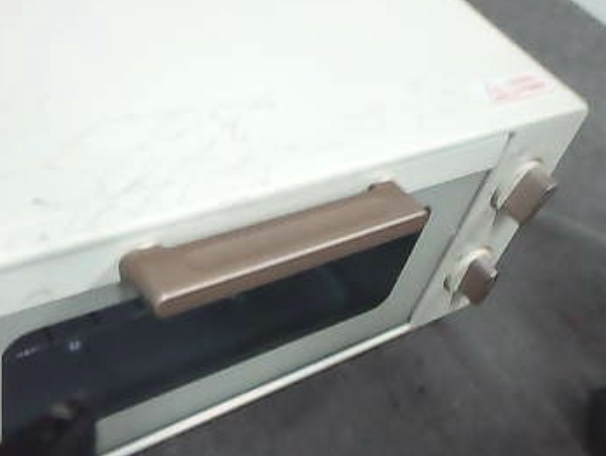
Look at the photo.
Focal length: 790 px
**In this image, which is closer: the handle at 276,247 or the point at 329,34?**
the handle at 276,247

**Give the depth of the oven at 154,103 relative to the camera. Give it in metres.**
0.335 metres

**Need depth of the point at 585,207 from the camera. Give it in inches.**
28.9 inches

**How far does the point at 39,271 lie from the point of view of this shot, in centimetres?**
27.4 centimetres

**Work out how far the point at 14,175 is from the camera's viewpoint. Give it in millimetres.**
287 millimetres

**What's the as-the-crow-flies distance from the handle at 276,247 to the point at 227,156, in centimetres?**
4.3 centimetres

